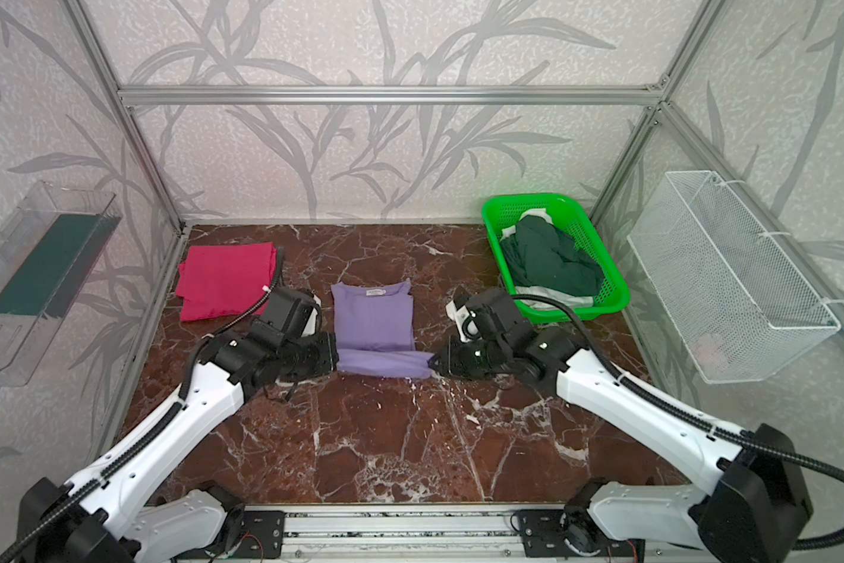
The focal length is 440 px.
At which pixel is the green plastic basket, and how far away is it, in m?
(614, 298), 1.002 m
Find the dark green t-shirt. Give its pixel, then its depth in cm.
(538, 249), 102.4 cm
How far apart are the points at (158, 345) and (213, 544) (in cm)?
49.3
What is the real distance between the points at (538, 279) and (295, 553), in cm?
74.9
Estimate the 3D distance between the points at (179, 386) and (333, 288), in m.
0.591
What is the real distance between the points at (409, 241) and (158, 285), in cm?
68.3
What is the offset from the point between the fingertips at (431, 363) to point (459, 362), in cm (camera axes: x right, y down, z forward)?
3.2, -2.3, -9.6
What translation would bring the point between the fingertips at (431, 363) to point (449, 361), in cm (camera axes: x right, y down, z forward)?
1.4, -2.7, -10.5
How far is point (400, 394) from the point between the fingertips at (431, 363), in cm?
15.1
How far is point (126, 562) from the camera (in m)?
0.424
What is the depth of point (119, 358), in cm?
100.9
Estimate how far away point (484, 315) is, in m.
0.638
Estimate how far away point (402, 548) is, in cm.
74.0
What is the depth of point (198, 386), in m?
0.500
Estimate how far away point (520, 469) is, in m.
0.831
